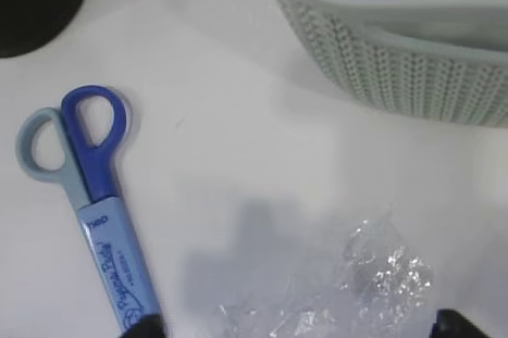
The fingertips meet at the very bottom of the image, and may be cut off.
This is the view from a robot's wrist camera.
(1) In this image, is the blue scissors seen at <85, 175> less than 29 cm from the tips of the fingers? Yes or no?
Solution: yes
